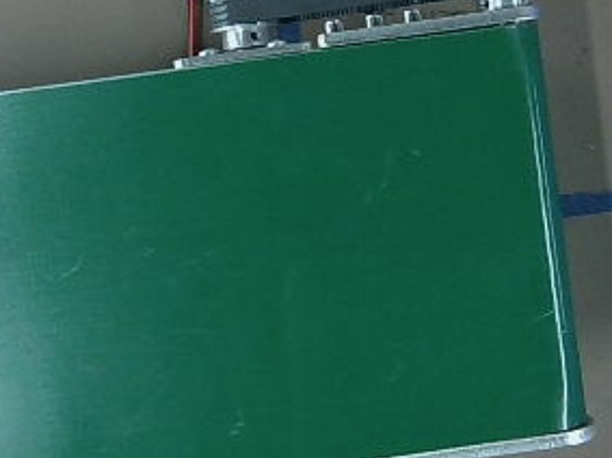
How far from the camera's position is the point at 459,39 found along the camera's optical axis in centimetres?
35.8

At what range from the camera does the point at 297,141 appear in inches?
14.32

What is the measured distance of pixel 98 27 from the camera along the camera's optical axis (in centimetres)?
42.0

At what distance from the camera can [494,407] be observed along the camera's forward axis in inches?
14.68

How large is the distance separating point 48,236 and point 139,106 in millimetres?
58

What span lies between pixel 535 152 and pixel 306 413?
5.06 inches

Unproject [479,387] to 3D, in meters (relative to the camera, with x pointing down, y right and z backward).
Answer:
(0.059, 0.064, -0.372)

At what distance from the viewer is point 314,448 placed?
1.233 ft

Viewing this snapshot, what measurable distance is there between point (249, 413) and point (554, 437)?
0.114m

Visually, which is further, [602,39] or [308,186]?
[602,39]

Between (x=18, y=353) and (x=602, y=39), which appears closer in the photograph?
(x=18, y=353)

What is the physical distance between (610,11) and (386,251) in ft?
0.497

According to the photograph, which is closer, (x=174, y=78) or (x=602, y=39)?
(x=174, y=78)

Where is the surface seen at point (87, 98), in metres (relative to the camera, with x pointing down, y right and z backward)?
(-0.047, -0.078, -0.363)

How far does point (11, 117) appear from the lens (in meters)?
0.364

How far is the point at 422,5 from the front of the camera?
1.246 feet

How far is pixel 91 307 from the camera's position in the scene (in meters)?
0.372

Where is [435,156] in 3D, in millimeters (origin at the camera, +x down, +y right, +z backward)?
(-27, 48, -364)

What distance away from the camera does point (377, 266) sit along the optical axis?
1.210 feet

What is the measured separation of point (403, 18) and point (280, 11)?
4.9cm

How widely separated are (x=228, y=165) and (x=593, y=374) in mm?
191
